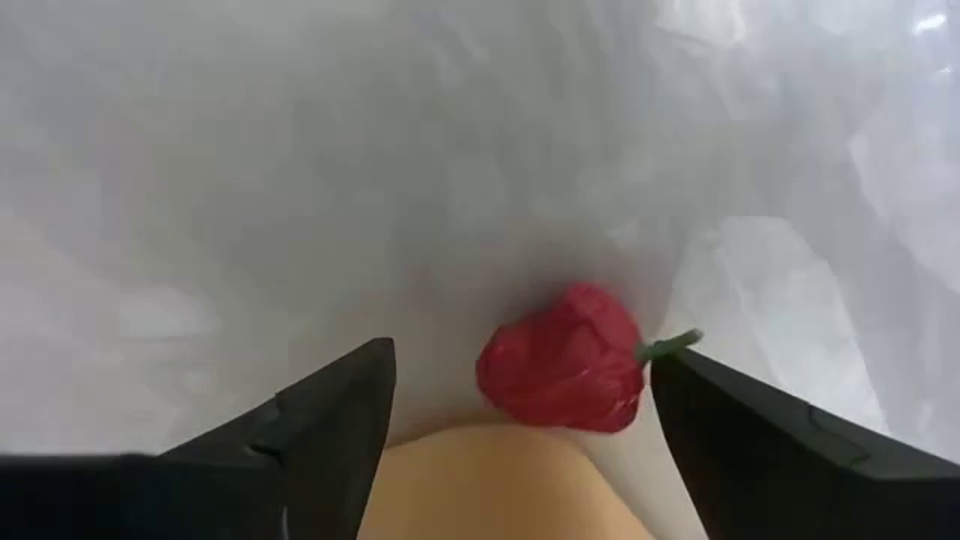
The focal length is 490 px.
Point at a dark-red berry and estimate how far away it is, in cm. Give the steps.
Pixel: (569, 365)
Edge pixels: (499, 327), (642, 391)
Apparent span = √((642 − 499)² + (391 − 327)²) = 157 px
Real span ≈ 3.4 cm
Depth = focal length × real span / apparent span = 490 × 3.4 / 157 = 10.6 cm
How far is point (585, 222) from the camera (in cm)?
10.0
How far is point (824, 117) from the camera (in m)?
0.083
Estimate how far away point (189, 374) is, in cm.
14.1
